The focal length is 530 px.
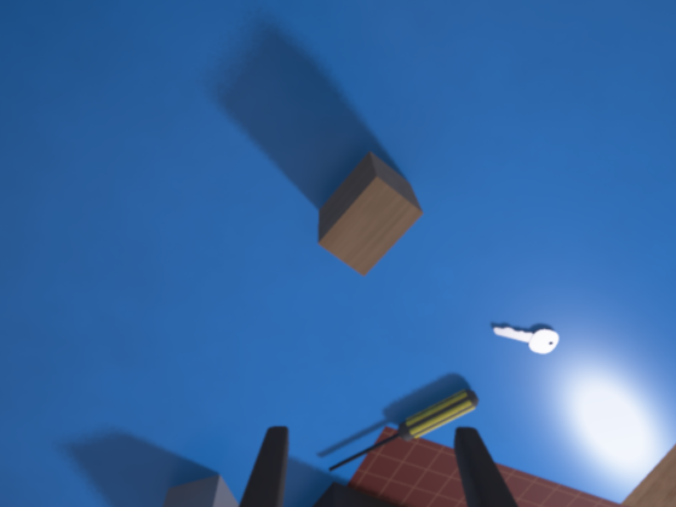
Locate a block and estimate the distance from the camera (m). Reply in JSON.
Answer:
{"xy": [367, 214], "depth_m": 0.281}

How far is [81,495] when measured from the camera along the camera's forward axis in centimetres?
43.9

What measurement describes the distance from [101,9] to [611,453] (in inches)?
18.94

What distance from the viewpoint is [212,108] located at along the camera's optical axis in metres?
0.30

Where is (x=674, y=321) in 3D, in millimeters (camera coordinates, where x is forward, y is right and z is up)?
(375, 240, -48)

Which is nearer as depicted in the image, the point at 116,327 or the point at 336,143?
the point at 336,143

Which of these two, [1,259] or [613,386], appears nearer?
[1,259]

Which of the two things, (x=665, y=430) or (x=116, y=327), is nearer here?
(x=116, y=327)

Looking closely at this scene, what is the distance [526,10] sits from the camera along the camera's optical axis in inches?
11.10

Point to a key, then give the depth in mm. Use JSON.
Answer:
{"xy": [533, 339], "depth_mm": 375}

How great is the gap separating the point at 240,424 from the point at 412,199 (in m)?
0.23

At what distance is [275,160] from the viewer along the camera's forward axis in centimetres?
31.6

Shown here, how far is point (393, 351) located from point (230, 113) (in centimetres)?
19.8

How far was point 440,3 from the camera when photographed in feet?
0.92

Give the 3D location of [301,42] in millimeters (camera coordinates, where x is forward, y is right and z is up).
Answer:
(287, -20, 115)

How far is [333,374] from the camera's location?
0.39m

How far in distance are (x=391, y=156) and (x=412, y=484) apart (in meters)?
0.28

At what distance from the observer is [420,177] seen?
1.059 feet

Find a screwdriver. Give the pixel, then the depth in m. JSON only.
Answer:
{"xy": [425, 421], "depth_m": 0.395}

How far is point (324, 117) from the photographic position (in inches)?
12.02
